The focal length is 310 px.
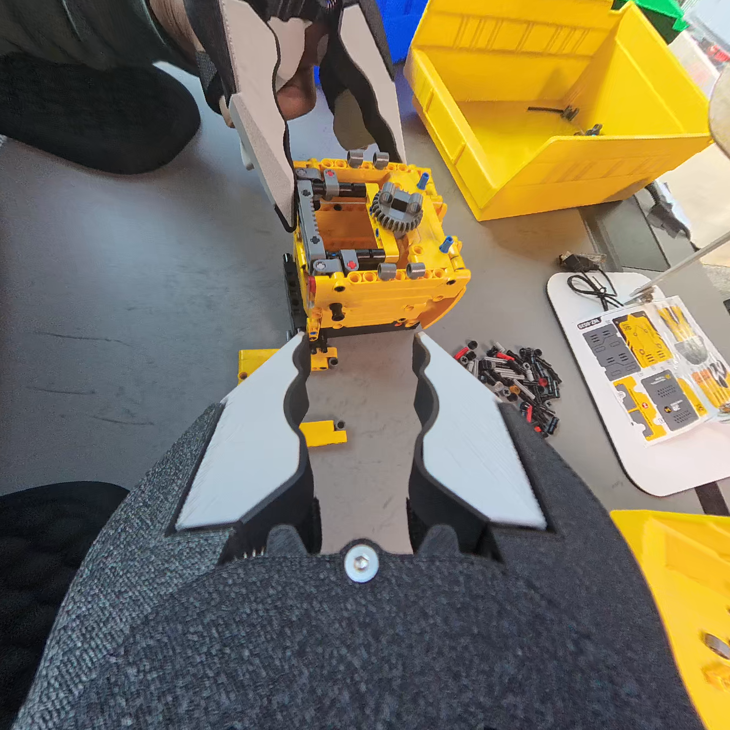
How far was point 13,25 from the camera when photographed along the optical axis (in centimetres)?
21.3

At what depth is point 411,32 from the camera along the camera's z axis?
388 mm

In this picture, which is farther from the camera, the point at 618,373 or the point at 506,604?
the point at 618,373

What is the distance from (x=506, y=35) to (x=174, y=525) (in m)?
0.543

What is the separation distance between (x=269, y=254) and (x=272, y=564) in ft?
0.841

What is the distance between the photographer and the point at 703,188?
6.507 feet

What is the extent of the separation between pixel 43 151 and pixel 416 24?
1.423 ft

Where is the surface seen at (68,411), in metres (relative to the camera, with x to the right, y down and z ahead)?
(-0.182, 0.028, 0.188)

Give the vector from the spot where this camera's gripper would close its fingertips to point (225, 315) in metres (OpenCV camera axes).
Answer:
(-0.107, -0.024, 0.081)

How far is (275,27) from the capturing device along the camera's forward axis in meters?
0.172

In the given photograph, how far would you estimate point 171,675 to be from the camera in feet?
0.132

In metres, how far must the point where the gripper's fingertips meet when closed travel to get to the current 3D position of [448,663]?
0.125

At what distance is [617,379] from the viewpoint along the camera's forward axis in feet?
0.960

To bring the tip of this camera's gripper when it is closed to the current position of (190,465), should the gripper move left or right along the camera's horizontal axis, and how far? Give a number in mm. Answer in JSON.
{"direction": "left", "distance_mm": 41}

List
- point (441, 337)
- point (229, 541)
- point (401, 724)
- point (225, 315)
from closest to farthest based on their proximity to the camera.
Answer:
1. point (401, 724)
2. point (229, 541)
3. point (225, 315)
4. point (441, 337)

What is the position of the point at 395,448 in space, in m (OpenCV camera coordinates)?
(0.022, 0.062, 0.227)

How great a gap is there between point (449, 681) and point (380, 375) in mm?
208

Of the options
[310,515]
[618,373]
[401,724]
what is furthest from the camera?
[618,373]

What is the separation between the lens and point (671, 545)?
8.05 inches

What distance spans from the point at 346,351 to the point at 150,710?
0.216 metres

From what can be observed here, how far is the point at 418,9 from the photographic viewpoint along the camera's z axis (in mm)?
368

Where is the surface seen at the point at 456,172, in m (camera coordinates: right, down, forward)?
(0.101, -0.214, 0.340)

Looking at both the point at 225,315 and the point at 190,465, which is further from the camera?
the point at 225,315

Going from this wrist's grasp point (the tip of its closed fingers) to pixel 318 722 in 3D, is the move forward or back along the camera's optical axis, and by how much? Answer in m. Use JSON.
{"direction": "back", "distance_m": 0.116}

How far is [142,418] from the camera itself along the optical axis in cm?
19.6

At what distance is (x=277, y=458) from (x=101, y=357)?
0.202 meters

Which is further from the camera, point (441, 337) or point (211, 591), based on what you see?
point (441, 337)
